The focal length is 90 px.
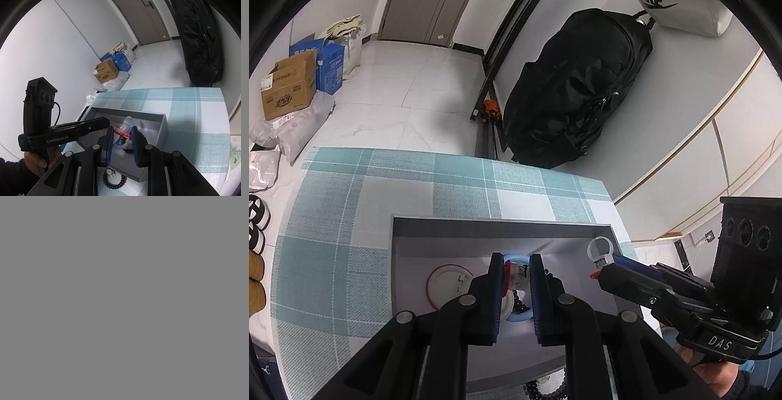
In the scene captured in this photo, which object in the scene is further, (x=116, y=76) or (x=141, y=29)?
(x=141, y=29)

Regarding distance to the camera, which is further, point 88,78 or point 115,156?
point 88,78

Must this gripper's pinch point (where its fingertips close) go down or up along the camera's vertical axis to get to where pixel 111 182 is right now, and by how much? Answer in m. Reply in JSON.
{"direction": "down", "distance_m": 0.119}

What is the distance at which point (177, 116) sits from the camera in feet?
0.55

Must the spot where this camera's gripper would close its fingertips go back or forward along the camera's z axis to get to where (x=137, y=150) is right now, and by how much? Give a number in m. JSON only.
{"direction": "back", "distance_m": 0.054}

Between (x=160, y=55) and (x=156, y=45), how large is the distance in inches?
26.44

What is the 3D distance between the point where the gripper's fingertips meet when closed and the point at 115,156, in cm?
8.7

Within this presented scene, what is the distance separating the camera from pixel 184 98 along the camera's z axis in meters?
0.18

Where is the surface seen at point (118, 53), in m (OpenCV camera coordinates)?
(-0.062, -0.787, 1.274)

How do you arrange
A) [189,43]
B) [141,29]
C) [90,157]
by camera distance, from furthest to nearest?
[141,29], [189,43], [90,157]

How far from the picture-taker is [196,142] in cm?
11.3

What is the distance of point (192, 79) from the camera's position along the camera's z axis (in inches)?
12.51

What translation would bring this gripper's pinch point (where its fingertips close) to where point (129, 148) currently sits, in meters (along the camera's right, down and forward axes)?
(0.011, 0.046, 0.031)

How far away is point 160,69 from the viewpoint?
1.03 meters

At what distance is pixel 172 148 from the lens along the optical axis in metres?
0.13

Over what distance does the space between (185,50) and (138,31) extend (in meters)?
2.22

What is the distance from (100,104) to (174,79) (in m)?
0.81

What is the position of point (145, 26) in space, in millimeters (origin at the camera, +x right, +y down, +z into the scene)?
(543, -1857, 1585)

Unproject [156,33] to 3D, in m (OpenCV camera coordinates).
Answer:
(0.811, -1.686, 1.639)

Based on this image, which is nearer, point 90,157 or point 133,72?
point 90,157

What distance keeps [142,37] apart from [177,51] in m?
1.18

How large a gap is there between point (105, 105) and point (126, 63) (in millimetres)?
1168

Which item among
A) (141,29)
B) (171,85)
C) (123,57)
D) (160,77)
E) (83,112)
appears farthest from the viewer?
(141,29)

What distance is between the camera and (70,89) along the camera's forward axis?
0.96 metres

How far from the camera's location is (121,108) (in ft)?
0.89

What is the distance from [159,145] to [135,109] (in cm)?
14.0

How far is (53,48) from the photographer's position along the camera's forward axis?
0.69 meters
